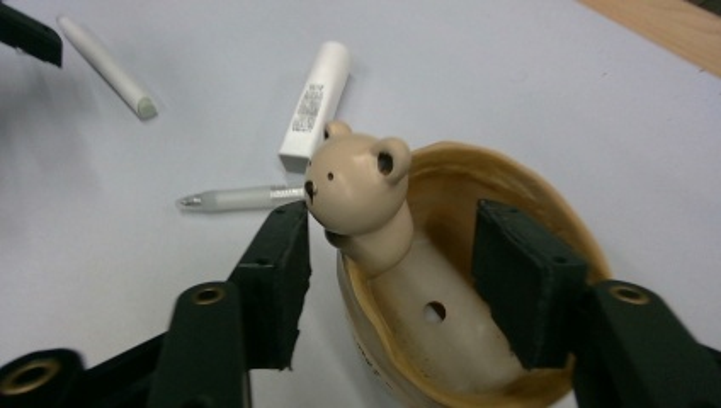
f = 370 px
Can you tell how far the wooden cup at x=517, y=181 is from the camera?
114 mm
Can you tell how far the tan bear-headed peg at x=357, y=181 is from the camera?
84 mm
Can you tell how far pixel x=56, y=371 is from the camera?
55 mm
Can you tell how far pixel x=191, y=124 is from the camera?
239 mm
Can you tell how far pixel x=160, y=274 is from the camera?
186 mm
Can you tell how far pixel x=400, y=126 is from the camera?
226 mm
